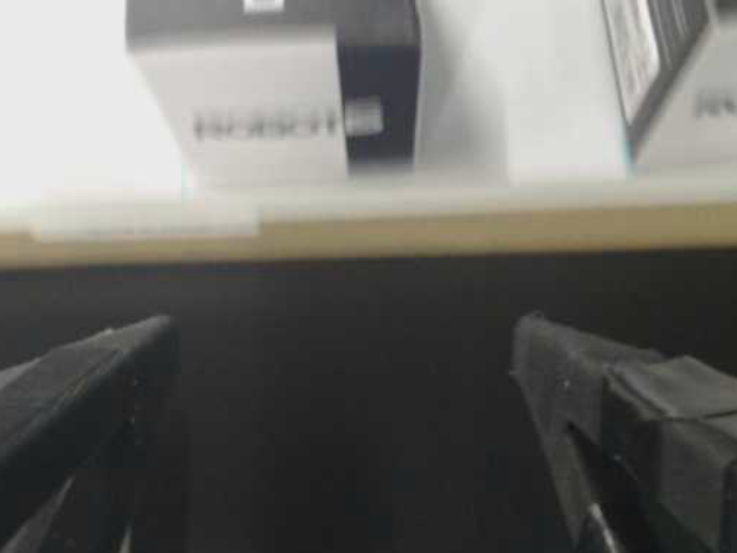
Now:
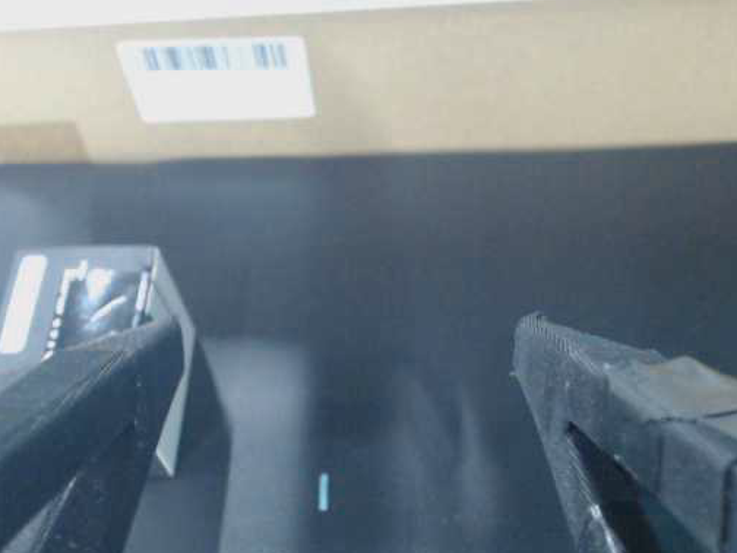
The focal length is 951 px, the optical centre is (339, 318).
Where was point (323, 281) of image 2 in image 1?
[284, 448]
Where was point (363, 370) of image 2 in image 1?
out of view
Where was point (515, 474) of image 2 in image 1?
out of view
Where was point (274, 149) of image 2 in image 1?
[210, 254]
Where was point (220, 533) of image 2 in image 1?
out of view
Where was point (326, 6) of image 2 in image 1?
[282, 213]
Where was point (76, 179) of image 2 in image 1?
out of view
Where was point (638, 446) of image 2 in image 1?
on the gripper
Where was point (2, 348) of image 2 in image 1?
out of view
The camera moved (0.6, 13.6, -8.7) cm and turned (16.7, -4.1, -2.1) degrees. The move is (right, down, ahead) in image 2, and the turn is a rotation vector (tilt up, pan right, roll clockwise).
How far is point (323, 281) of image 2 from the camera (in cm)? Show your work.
Match in image 1: (284, 448)
Lens distortion: small
Without the rotation = (284, 448) rotated by (-16.7, 4.1, 2.1) degrees = (340, 749)
Parallax in y = 749 - 281 = 468 px
Pixels from centre = 749 - 318 = 431 px
Depth = (focal length * move down - pixels from centre * move ahead) / parallax = (951 * 13.6 - 431 * (-8.7)) / 468 = (12933.6 - (-3749.7)) / 468 = 16683.3 / 468 = 35.6 cm
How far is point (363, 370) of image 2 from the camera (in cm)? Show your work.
Match in image 1: out of view, so can't triangulate
Estimated depth ~ 33.3 cm
